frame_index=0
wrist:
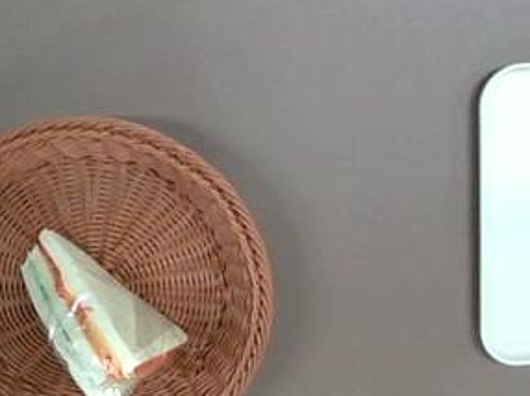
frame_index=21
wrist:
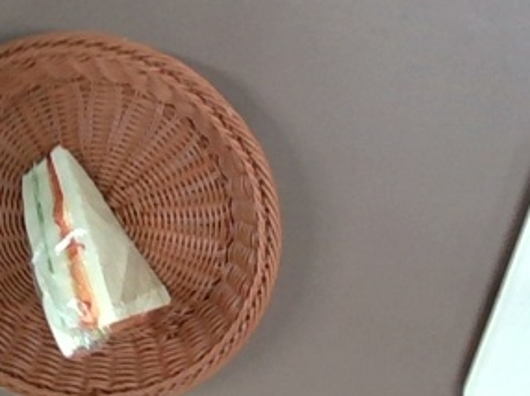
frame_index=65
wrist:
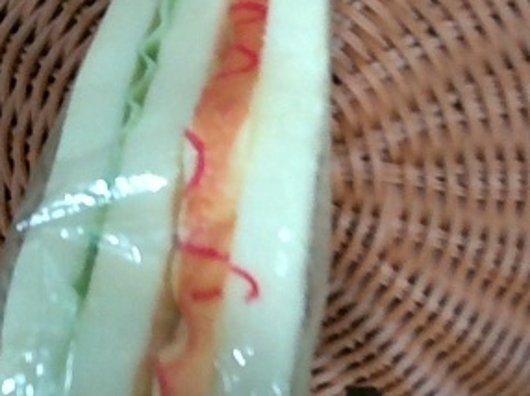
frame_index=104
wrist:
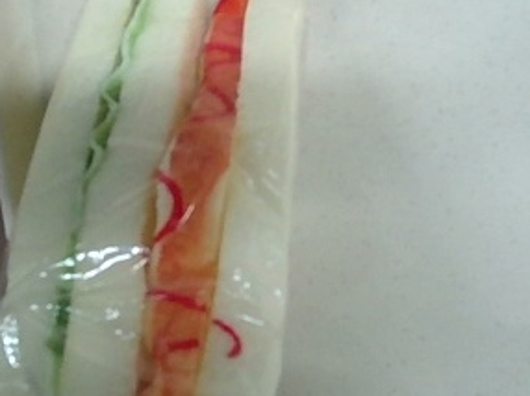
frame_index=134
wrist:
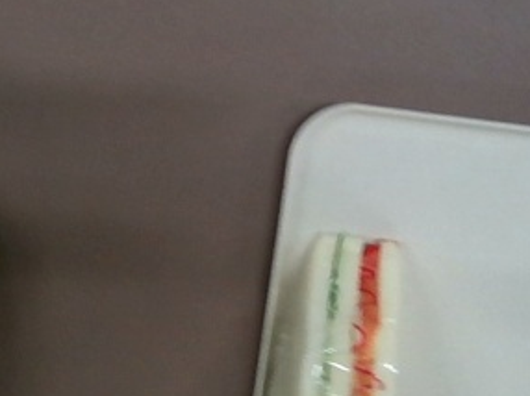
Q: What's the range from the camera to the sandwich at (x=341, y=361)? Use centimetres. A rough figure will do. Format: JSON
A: {"result_cm": 38}
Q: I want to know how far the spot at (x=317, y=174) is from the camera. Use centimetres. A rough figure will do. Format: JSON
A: {"result_cm": 41}
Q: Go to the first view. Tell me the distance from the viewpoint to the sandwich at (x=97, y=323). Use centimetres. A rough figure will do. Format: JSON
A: {"result_cm": 53}
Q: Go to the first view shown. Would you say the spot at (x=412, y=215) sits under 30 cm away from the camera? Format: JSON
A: {"result": false}
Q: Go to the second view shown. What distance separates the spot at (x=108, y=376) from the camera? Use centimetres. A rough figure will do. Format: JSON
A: {"result_cm": 58}
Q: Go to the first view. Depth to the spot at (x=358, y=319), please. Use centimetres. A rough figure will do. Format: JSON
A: {"result_cm": 64}
